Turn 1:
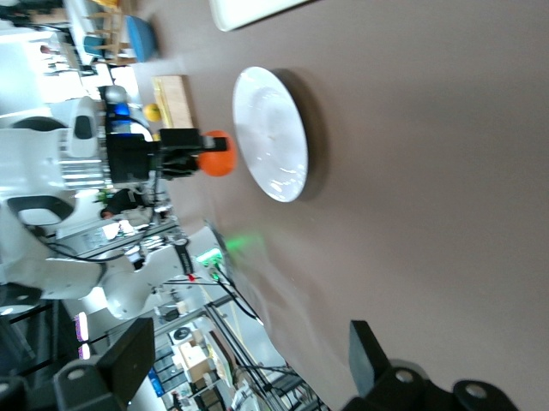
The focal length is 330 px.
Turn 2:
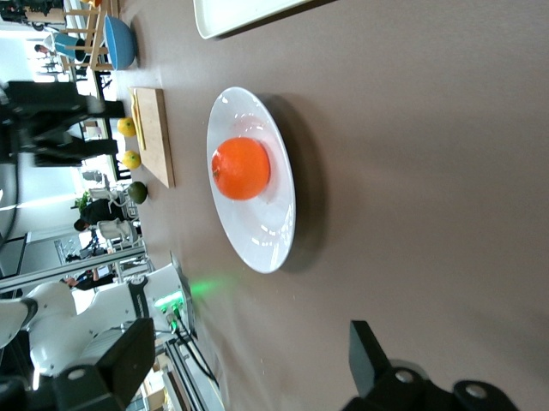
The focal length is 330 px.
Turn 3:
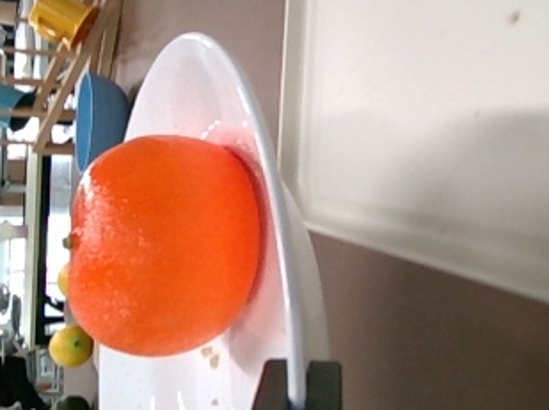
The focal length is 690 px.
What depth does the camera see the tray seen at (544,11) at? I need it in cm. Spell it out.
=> Twenty-three centimetres.
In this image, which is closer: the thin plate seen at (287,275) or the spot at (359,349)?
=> The thin plate seen at (287,275).
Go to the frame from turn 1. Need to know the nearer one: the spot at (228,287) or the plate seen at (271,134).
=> The plate seen at (271,134).
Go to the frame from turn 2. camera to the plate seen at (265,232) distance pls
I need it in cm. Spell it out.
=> Forty-three centimetres.
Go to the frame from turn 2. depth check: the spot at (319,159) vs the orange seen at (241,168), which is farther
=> The orange seen at (241,168).
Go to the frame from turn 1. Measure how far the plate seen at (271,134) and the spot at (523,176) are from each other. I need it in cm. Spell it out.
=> Forty centimetres.
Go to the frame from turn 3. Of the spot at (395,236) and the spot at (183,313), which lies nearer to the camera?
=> The spot at (183,313).
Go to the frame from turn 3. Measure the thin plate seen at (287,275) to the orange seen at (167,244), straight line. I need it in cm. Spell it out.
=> Six centimetres.
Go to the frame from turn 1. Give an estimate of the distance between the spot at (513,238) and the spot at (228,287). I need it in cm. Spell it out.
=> One hundred five centimetres.
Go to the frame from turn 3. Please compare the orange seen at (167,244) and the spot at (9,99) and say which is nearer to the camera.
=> The orange seen at (167,244).
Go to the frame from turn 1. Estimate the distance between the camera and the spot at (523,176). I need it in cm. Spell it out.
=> Twenty-seven centimetres.
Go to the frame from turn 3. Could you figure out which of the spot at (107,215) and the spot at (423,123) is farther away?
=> The spot at (423,123).
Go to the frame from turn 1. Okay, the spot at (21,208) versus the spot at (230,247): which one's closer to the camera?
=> The spot at (21,208).
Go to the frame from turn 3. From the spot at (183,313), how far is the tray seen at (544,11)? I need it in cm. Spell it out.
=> Sixteen centimetres.
